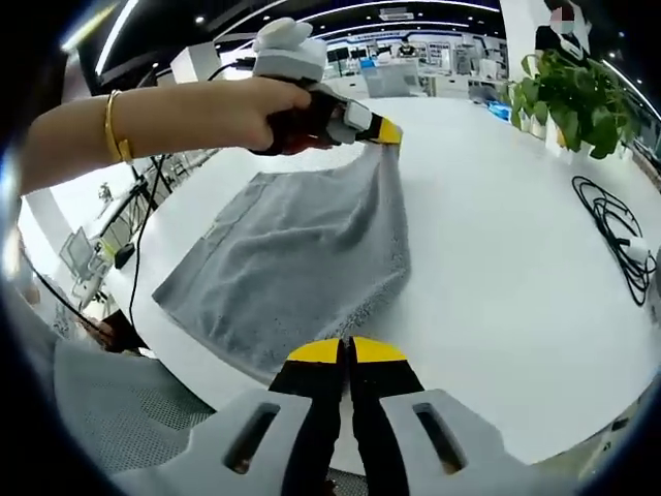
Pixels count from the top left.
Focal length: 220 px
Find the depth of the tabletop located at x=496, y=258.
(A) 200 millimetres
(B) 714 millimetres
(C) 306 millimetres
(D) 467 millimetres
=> (A)
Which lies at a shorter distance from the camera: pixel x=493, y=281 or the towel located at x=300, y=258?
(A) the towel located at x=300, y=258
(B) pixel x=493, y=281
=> (B)
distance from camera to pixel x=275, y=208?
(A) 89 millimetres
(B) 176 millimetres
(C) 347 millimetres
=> (C)
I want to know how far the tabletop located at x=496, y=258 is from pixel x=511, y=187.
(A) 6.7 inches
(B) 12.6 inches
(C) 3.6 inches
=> (A)
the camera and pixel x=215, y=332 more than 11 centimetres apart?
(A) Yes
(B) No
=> (A)
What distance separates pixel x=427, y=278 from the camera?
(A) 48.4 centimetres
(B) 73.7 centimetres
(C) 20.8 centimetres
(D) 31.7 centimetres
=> (C)
